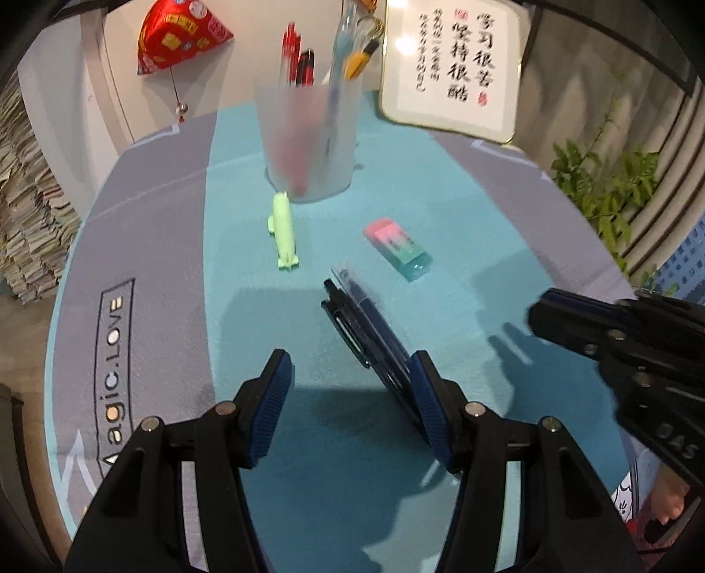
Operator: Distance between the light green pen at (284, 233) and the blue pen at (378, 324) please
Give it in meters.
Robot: 0.084
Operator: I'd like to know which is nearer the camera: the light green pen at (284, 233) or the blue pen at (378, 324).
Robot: blue pen
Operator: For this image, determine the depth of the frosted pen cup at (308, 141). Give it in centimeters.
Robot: 15.7
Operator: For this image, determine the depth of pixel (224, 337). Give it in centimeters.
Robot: 14.1
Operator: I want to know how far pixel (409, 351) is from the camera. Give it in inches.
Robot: 5.7
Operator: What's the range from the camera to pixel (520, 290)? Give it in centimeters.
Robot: 17.1
